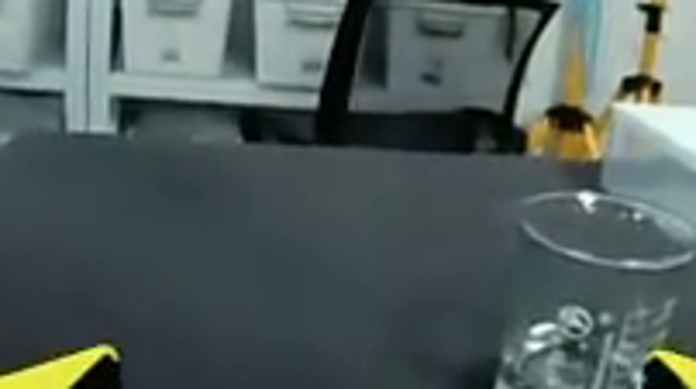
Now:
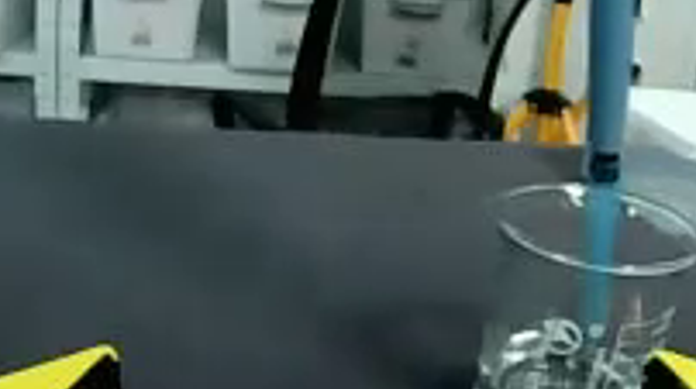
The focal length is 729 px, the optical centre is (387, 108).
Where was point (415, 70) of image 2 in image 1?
[439, 87]
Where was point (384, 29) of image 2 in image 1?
[409, 46]
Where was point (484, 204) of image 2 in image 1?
[501, 212]
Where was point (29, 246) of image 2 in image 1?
[86, 250]
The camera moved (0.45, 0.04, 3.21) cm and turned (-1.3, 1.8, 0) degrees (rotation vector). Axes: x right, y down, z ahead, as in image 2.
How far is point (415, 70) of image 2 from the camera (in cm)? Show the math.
Match in image 1: (439, 87)
Lens distortion: small
Corrected for the turn = (439, 87) rotated by (1.3, -1.8, 0) degrees = (416, 70)
Parallax in x = 416 − 415 = 1 px, too small to triangulate
Depth ≈ 135.5 cm
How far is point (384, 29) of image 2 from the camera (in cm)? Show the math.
Match in image 1: (409, 46)
Lens distortion: small
Corrected for the turn = (409, 46) rotated by (1.3, -1.8, 0) degrees = (386, 29)
Parallax in x = 386 − 384 = 2 px, too small to triangulate
Depth ≈ 124.7 cm
